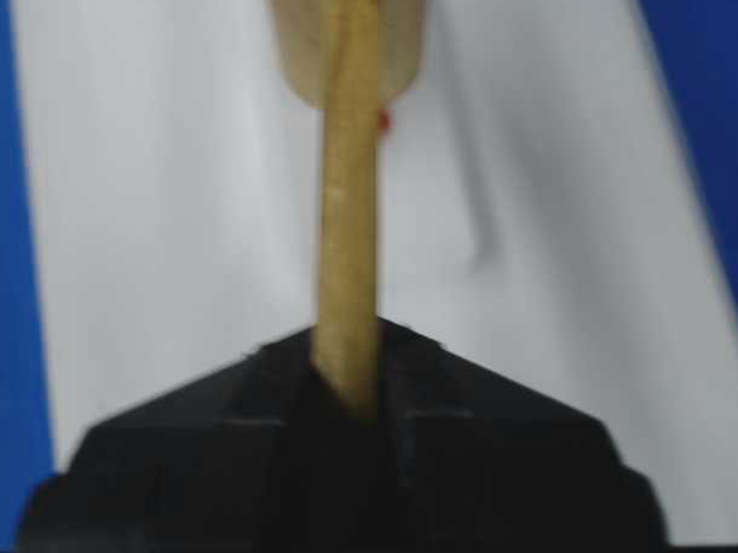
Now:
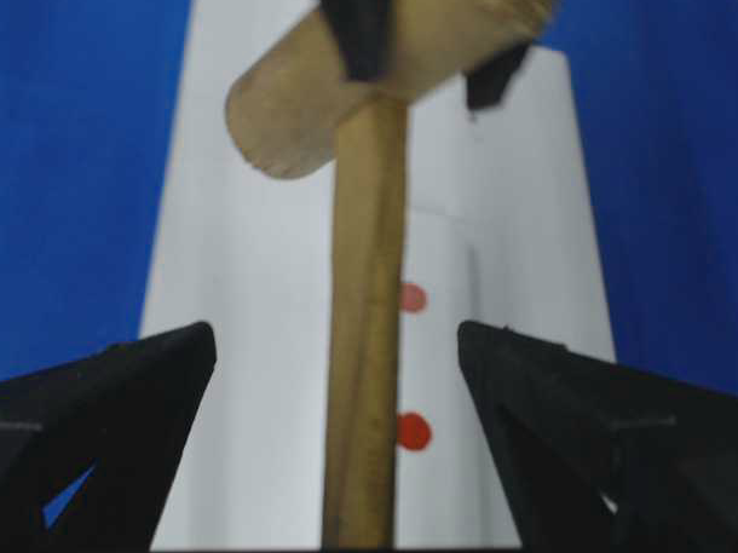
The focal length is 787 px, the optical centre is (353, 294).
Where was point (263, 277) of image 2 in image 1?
out of view
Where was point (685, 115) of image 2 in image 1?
out of view
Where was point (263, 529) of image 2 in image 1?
[205, 155]
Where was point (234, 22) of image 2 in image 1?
out of view
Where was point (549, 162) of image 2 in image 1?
out of view
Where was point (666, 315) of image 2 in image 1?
out of view
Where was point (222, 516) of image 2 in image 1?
[158, 153]
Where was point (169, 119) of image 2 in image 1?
out of view
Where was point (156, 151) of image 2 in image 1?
out of view
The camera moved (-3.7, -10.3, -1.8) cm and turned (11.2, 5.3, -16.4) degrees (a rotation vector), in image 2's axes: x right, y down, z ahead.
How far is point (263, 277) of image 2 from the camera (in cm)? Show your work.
Same point in image 1: out of view, so can't triangulate
Depth by eye ≈ 35.5 cm
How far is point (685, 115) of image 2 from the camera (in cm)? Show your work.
Same point in image 1: out of view, so can't triangulate
Depth by eye ≈ 47.6 cm
